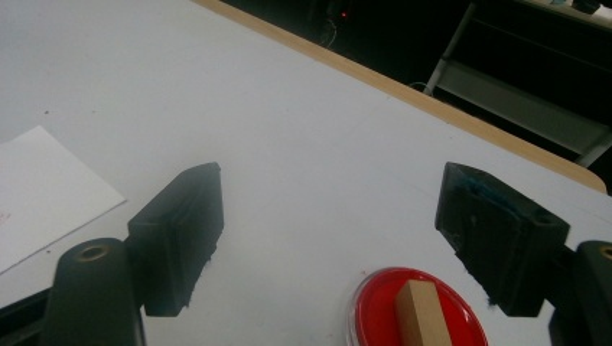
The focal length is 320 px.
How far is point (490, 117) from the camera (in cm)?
154.9
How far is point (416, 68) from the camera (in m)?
1.610
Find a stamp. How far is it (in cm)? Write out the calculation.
Location: (419, 315)
Opposite edges: (399, 318), (442, 310)
Size in the image = sqrt((442 - 399)**2 + (318 - 310)**2) = 44 px
Actual size ~ 2.3 cm
Depth = focal length * actual size / size in the image = 320 * 2.3 / 44 = 16.7 cm
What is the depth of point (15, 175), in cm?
21.0
